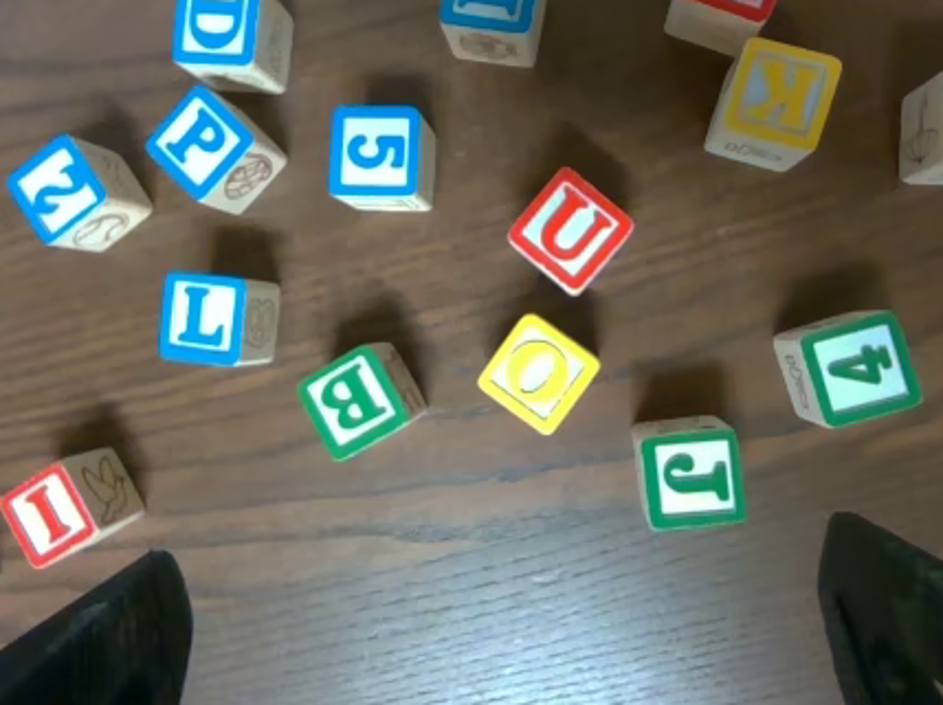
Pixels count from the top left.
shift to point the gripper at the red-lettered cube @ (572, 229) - 1.1 inches right, then 0.3 inches up
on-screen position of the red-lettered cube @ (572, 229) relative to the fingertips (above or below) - above
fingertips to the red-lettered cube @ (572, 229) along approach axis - 6.0 inches
